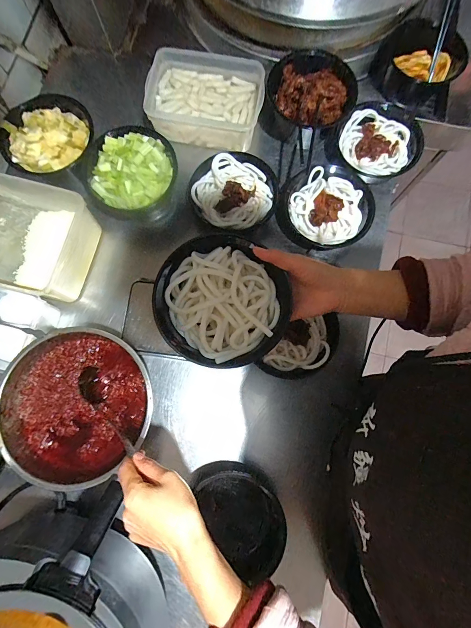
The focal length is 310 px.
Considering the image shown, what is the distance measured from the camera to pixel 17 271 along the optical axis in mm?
611

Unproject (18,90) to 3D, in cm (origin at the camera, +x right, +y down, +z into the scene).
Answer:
(-46.3, -47.7, 65.7)

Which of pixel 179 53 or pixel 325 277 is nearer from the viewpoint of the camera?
pixel 325 277

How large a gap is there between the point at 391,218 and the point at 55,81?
1499 millimetres

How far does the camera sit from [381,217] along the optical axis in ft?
2.12

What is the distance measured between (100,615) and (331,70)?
928 millimetres

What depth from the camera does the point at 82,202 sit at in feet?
1.76

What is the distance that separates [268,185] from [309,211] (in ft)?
0.32

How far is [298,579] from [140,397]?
0.43m

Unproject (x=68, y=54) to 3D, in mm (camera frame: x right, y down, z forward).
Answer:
(-406, -632, 749)

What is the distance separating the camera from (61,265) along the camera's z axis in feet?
1.77

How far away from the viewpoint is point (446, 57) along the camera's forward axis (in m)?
0.71

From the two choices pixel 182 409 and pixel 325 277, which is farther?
pixel 182 409

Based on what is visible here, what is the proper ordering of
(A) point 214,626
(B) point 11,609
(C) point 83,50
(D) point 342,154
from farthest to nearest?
1. (C) point 83,50
2. (D) point 342,154
3. (B) point 11,609
4. (A) point 214,626

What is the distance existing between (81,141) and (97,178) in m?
0.09

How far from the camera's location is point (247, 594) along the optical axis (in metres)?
0.30

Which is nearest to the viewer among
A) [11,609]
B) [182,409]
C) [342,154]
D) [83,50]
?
[11,609]

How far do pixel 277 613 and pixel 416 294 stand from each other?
1.279 ft

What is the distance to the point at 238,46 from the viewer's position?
0.73 metres

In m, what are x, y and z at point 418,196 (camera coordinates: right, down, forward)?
(0.963, -0.617, 1.619)

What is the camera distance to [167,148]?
0.57 m

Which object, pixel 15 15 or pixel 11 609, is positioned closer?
pixel 11 609

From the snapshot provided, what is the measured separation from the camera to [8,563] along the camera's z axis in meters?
0.37
